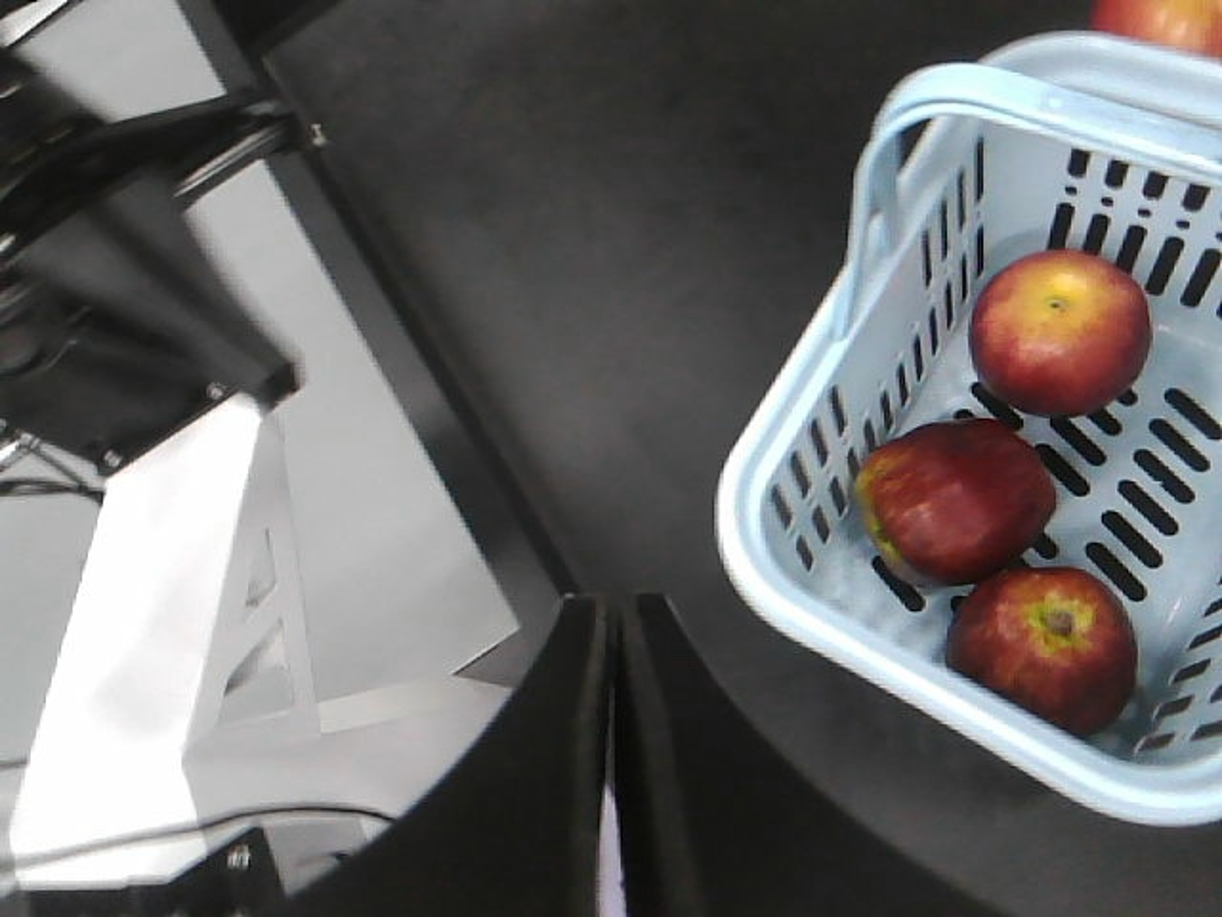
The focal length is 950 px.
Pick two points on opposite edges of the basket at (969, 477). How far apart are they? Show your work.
Physical size ≈ 20.8 cm
Edge pixels: (969, 63), (969, 736)
Apparent size = 736 - 63 = 673 px
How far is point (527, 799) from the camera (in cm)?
7.3
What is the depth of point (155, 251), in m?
0.28
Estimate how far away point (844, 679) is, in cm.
46.7
